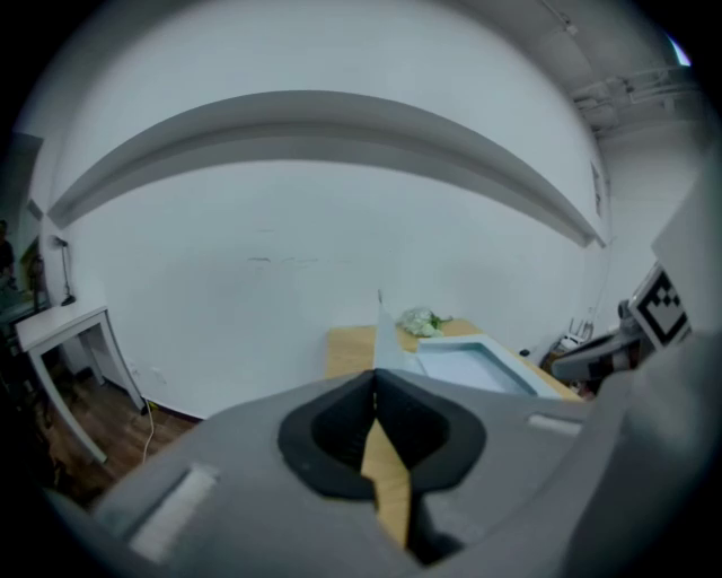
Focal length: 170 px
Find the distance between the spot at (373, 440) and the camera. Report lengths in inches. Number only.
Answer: 9.8
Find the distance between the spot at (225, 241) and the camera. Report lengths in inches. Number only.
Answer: 20.7
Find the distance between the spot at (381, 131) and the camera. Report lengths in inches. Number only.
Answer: 21.2
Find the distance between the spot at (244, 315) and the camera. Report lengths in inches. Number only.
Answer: 23.5
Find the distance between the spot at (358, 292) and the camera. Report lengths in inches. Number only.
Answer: 26.1
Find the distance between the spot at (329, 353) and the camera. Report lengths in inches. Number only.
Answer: 20.4
